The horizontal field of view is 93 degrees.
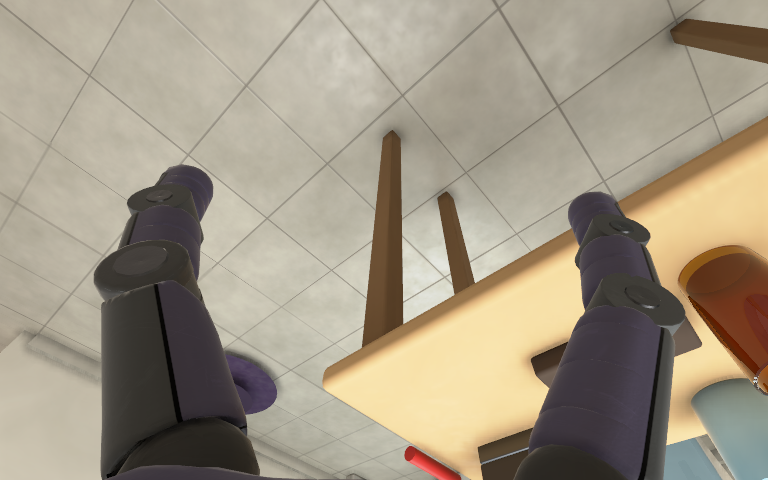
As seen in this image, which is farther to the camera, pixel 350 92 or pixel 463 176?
pixel 463 176

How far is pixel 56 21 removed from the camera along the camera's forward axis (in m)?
0.912

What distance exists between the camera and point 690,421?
16.25 inches

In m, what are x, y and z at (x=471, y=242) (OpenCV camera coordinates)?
(0.304, 0.009, 1.262)

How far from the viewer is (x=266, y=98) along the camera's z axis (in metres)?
1.004

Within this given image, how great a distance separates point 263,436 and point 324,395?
0.590 metres

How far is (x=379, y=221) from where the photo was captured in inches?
26.22

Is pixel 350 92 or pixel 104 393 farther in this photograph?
pixel 350 92

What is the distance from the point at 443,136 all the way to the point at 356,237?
1.476 ft

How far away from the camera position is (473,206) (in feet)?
3.869

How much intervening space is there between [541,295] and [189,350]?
29.7 centimetres

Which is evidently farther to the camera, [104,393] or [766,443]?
[766,443]

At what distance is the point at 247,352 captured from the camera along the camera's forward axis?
1.656 meters

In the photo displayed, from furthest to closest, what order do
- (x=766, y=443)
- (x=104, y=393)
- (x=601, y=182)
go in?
(x=601, y=182), (x=766, y=443), (x=104, y=393)

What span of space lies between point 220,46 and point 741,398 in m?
1.158

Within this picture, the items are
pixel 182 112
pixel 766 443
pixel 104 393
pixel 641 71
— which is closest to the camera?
pixel 104 393

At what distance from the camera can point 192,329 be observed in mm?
71

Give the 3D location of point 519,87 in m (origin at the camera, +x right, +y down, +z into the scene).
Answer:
(0.360, -0.405, 0.966)

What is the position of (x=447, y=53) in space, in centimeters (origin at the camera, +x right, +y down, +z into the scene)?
(16.2, -47.5, 92.5)

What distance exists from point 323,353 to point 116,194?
1.003m

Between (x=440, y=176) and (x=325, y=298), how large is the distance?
671 mm

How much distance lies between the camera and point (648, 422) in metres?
0.060

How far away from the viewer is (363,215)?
1213 mm
